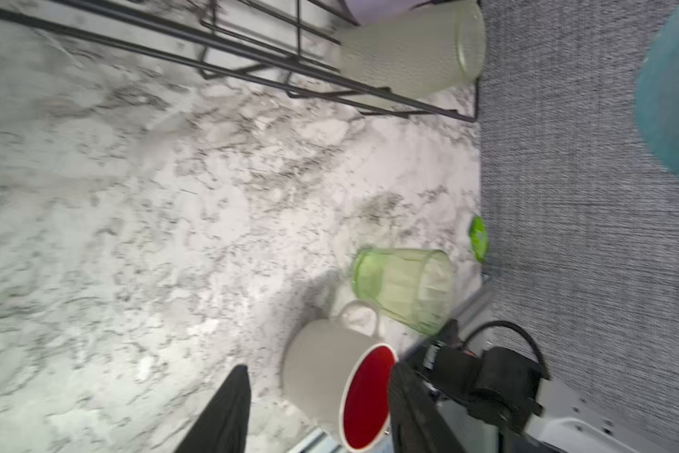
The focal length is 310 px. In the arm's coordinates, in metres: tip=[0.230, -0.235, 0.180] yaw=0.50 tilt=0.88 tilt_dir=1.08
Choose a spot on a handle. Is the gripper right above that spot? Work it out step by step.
Handle: pixel (348, 307)
Going straight down, the gripper lands at: (142, 277)
Offset right in the picture ≈ 0.188 m
Offset up in the picture ≈ -0.059 m
Picture right, in the arm's axes = (cos(yaw), sin(yaw)) = (cos(0.50), sin(0.50)) = (0.878, 0.479)
Picture up, in the arm's axes = (-sin(yaw), cos(yaw)) = (-0.479, 0.878)
Move = offset right * picture right + offset up * picture up = 0.188 * (0.878, 0.479) + (-0.059) * (-0.479, 0.878) = (0.193, 0.038) m
New position = tip + move = (0.230, -0.235) + (0.193, 0.038) = (0.423, -0.197) m
Length of the move = sqrt(0.193^2 + 0.038^2) = 0.197 m
Lined up (within 0.02 m)? 0.197 >= 0.02, so no
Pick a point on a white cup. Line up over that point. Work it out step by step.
White cup: pixel (339, 363)
Going straight down, the gripper lands at: (142, 277)
Offset right in the picture ≈ 0.128 m
Offset up in the picture ≈ -0.079 m
Picture right, in the arm's axes = (cos(yaw), sin(yaw)) = (cos(0.50), sin(0.50)) = (0.878, 0.479)
Picture up, in the arm's axes = (-sin(yaw), cos(yaw)) = (-0.479, 0.878)
Move = offset right * picture right + offset up * picture up = 0.128 * (0.878, 0.479) + (-0.079) * (-0.479, 0.878) = (0.150, -0.008) m
New position = tip + move = (0.230, -0.235) + (0.150, -0.008) = (0.380, -0.243) m
Length of the move = sqrt(0.150^2 + (-0.008)^2) = 0.150 m
Lined up to begin with (within 0.02 m)? 0.150 >= 0.02, so no
